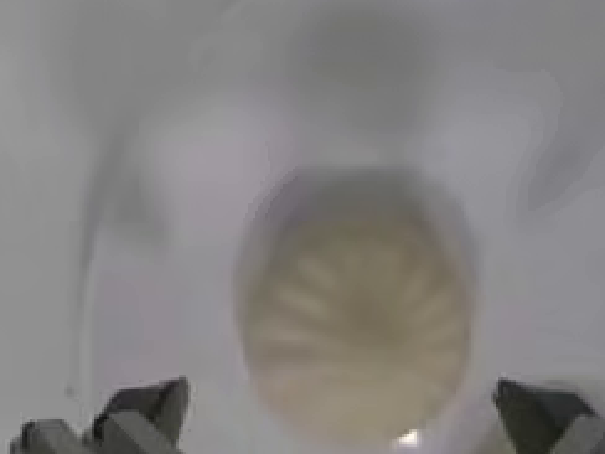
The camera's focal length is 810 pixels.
Report the depth value at the spot at 115,346. In centimetres, please.
28.3 centimetres from the camera.
The spot at 524,18 closer than 20 centimetres to the lens?
No.
distance camera the pleated bun at 358,328
In centimetres, please.
29.2 centimetres, roughly.
What depth does the camera see the spot at 92,231 at? In centimetres, please.
I'd estimate 29.1 centimetres.
From the camera, how far is the spot at 335,450? In centimetres, please.
I'd estimate 29.4 centimetres.
